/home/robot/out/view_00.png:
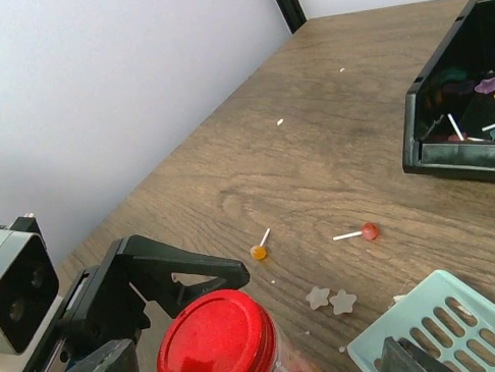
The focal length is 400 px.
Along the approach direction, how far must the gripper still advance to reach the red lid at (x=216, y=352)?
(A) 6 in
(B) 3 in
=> B
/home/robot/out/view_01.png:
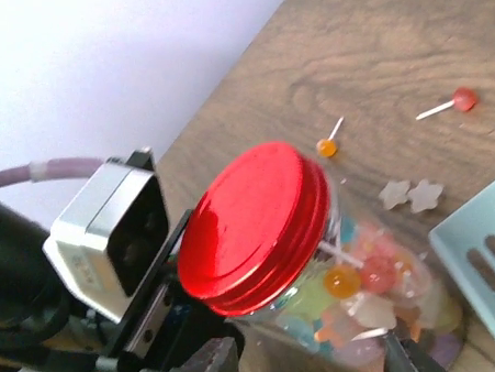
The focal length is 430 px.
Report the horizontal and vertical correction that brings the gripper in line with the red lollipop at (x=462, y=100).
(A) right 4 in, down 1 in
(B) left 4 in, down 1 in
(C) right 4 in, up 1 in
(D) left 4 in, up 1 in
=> C
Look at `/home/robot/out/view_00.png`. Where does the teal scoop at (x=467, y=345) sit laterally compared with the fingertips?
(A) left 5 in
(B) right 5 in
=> B
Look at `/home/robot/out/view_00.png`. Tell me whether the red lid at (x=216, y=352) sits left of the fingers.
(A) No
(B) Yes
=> B
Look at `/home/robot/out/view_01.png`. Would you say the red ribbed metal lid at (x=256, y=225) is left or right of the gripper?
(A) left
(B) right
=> A
